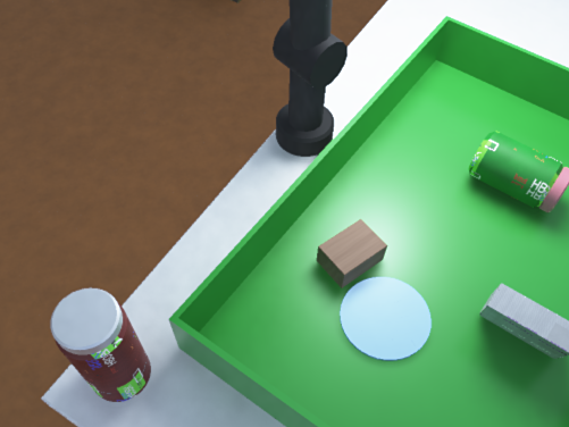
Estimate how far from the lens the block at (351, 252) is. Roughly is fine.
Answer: 651 mm
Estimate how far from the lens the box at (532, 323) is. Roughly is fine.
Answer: 568 mm
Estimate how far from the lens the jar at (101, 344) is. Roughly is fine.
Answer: 471 mm
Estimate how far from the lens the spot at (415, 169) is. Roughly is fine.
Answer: 768 mm
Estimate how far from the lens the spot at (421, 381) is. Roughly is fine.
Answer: 597 mm
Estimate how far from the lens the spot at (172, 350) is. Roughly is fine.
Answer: 615 mm
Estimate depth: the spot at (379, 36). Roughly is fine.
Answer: 932 mm
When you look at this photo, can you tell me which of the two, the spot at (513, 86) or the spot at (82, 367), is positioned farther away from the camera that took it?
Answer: the spot at (513, 86)
